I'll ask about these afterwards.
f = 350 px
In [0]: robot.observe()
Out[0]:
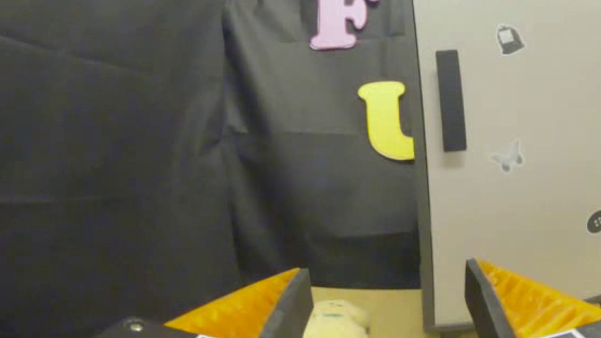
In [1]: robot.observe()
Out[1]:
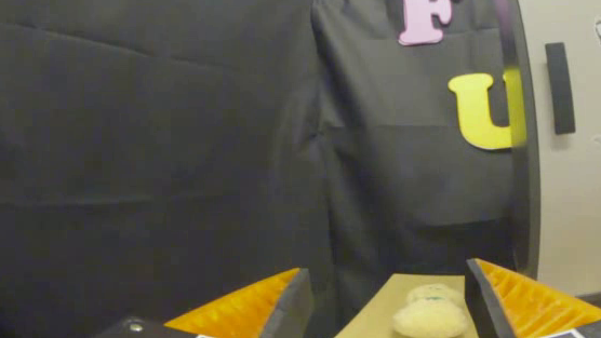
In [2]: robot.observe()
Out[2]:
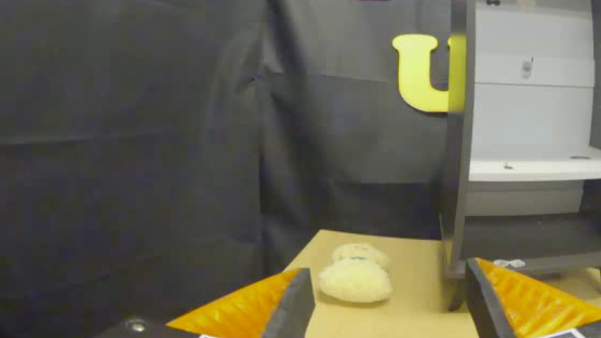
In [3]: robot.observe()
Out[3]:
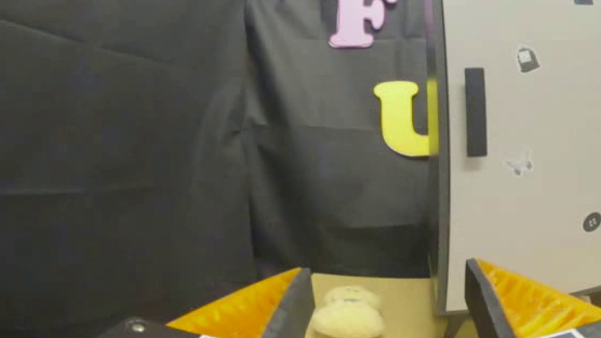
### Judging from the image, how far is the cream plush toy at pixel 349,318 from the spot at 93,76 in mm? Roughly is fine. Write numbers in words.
eight hundred eighty-eight millimetres

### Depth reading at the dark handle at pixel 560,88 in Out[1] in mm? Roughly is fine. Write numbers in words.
four hundred ten millimetres

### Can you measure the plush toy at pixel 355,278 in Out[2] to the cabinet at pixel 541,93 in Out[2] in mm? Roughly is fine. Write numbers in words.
six hundred fifty-nine millimetres

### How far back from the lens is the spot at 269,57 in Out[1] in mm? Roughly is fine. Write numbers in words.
one thousand one hundred ninety-six millimetres

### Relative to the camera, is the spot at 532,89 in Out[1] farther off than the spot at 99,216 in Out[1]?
no

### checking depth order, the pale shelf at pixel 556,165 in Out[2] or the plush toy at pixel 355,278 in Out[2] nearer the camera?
the pale shelf

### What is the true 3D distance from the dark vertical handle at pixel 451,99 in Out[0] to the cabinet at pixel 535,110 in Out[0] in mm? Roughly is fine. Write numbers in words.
one hundred thirty-five millimetres

